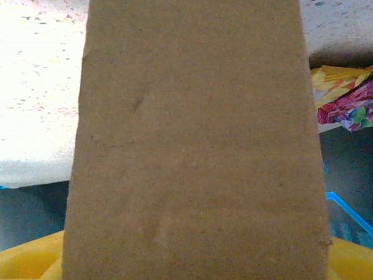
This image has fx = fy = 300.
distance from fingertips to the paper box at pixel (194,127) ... 4.7 cm
